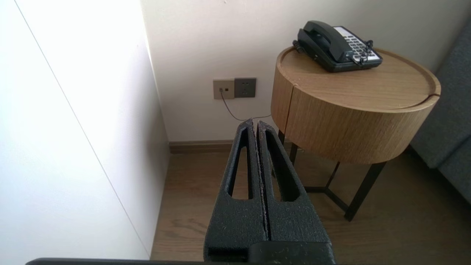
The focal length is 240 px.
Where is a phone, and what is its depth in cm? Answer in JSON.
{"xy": [334, 47], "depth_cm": 60.9}
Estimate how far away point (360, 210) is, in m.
0.98
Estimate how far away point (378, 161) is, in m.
0.58
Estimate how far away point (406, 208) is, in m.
0.98
